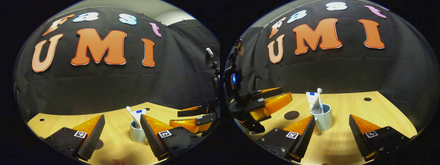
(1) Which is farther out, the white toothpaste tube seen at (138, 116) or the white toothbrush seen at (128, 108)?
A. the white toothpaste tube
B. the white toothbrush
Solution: B
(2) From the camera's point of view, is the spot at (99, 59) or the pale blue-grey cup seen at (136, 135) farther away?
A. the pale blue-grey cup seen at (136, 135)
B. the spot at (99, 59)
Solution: B
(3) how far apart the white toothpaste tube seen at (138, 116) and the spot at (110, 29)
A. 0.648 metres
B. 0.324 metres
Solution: A
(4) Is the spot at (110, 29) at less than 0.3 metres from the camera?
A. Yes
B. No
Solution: B
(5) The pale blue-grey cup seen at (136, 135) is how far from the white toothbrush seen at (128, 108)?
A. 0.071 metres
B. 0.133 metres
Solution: B
